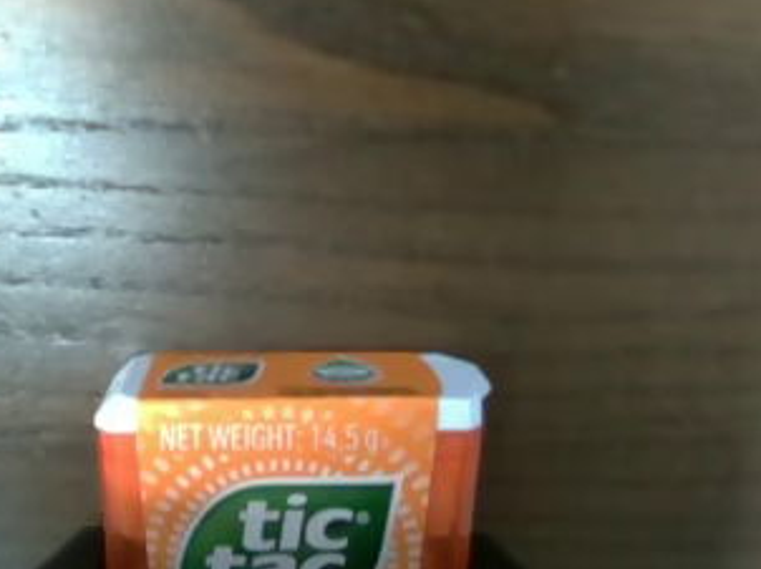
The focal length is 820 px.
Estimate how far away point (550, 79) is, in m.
0.091
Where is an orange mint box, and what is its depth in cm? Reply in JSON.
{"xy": [291, 456], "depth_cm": 8.1}
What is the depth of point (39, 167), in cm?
9.0
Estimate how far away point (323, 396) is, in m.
0.082
